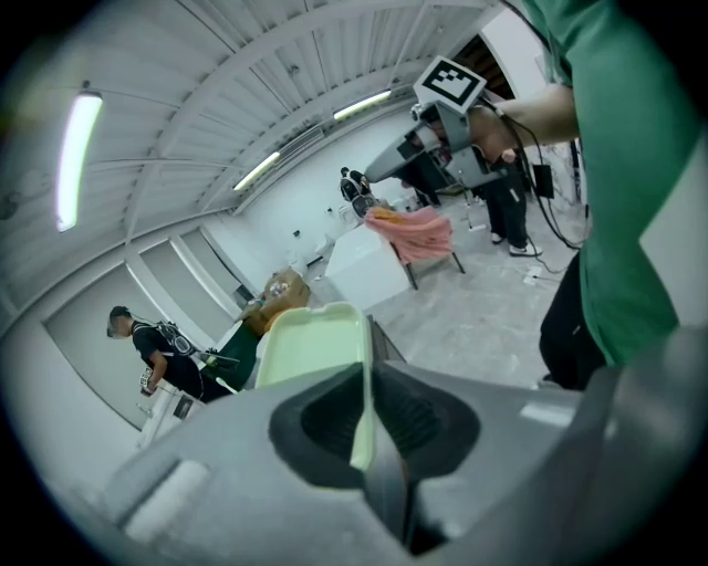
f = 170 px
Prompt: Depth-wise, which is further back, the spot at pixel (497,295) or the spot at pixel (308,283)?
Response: the spot at pixel (308,283)

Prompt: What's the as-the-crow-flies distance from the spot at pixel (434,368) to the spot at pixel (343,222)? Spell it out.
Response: four hundred eighteen centimetres

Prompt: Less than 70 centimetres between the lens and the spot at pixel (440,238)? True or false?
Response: false

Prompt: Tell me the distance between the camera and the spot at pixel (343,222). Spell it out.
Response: four hundred forty-three centimetres

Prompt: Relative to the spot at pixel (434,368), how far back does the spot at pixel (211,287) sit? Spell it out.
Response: one hundred sixty-one centimetres

